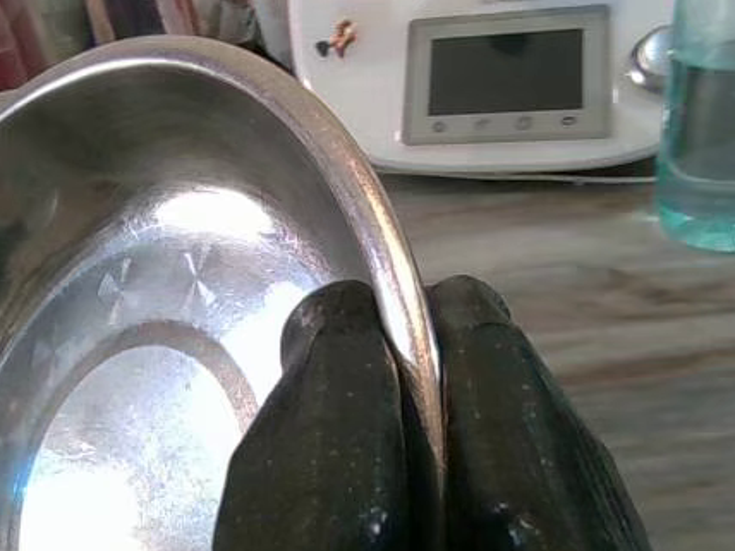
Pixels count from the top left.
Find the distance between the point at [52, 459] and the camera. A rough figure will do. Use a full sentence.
In this image, the depth of the point at [52, 459] is roughly 16 cm.

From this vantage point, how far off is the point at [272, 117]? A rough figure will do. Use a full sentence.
The point at [272, 117] is at a depth of 10 cm.

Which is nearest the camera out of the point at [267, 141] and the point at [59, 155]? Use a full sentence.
For the point at [267, 141] versus the point at [59, 155], closer to the camera is the point at [267, 141].

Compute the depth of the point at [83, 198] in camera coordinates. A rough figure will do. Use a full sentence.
Looking through the camera, the point at [83, 198] is about 16 cm away.

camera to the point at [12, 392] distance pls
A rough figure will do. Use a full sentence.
From the lens, the point at [12, 392] is about 17 cm away.

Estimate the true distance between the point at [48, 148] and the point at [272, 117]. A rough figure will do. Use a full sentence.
The Euclidean distance from the point at [48, 148] to the point at [272, 117] measures 7 cm.

